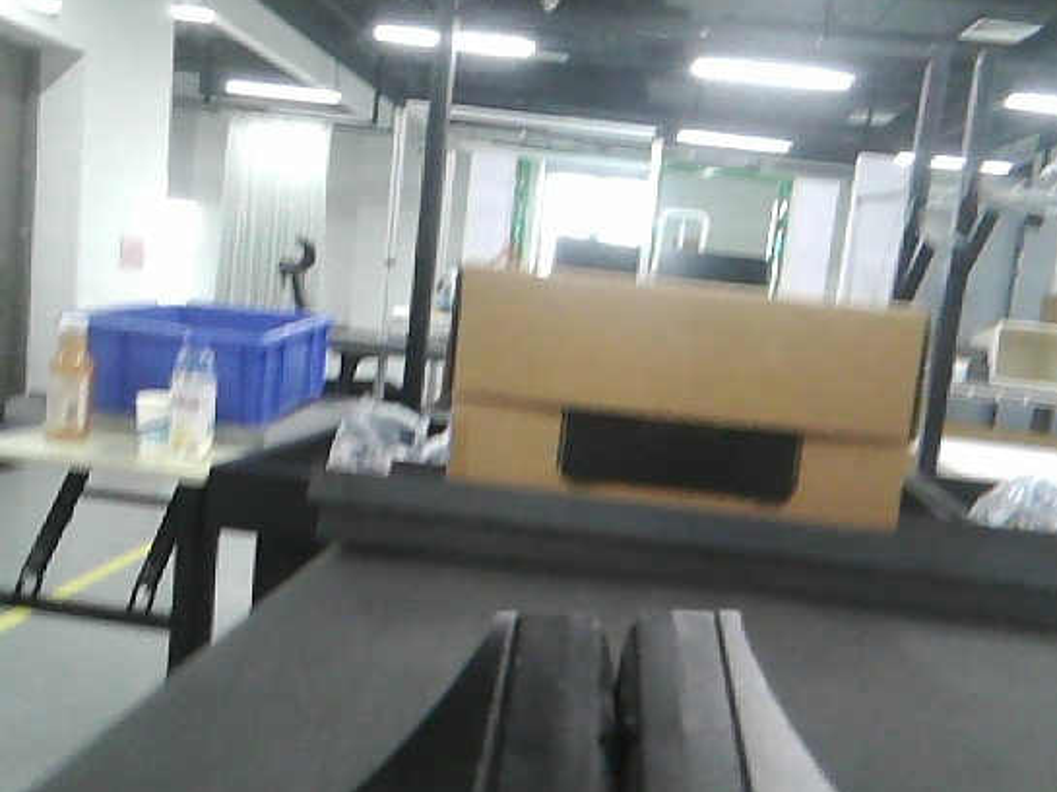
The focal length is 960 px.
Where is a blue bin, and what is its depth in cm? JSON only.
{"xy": [268, 352], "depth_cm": 157.0}
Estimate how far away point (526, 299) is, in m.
0.934
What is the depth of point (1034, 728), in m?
0.710
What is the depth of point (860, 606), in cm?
94.1
